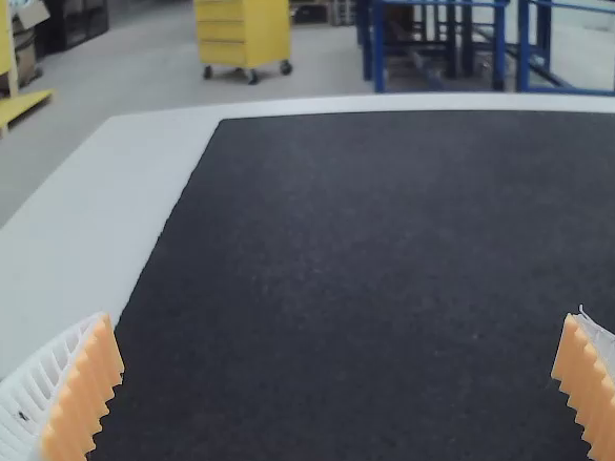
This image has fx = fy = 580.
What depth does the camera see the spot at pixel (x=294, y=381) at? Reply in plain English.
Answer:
I'd estimate 391 mm.
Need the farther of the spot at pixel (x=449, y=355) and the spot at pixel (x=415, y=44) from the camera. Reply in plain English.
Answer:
The spot at pixel (x=415, y=44) lies farther out.
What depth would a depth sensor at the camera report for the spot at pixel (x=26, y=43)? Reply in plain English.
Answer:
Roughly 5312 mm.
